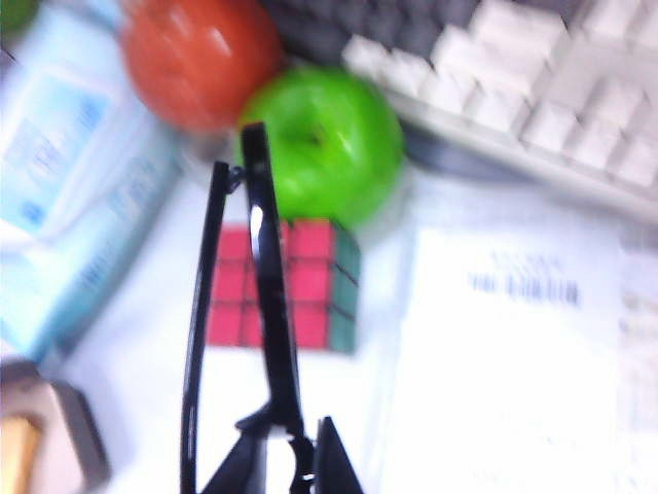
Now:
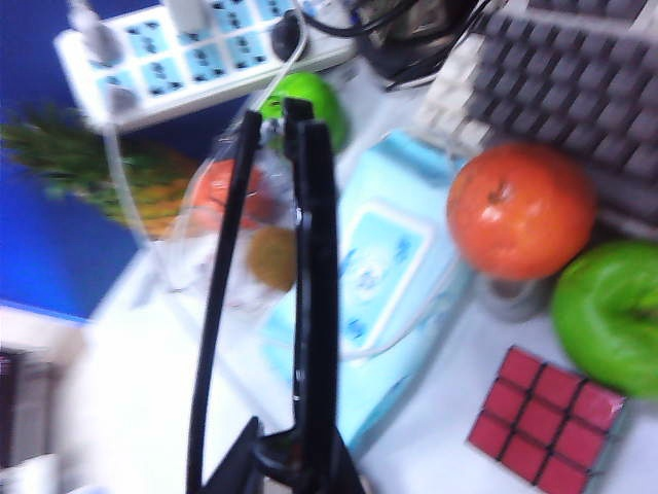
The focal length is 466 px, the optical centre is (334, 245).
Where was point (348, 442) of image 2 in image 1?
[28, 350]
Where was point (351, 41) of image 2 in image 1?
out of view
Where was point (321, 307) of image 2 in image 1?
moved
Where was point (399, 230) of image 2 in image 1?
[81, 92]
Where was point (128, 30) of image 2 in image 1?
out of view
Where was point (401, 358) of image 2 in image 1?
[91, 240]
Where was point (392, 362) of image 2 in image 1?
[80, 246]
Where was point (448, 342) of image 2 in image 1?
[158, 222]
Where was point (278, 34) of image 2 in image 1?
out of view
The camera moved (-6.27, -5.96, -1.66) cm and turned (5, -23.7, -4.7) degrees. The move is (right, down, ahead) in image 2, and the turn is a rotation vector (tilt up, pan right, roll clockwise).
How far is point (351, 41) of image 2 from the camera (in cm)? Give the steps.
In image 1: out of view, so can't triangulate
Estimated depth ≈ 47.7 cm
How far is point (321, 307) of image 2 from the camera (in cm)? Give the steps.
In image 1: it moved, so can't triangulate
Estimated depth ≈ 7.8 cm
